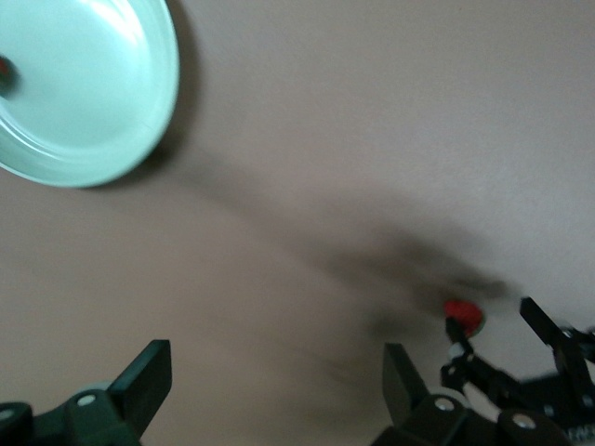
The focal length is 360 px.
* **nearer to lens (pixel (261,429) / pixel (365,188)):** Pixel (365,188).
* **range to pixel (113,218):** 0.32 metres.
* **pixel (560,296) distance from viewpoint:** 0.33 metres.
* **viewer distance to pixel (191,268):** 0.34 metres.
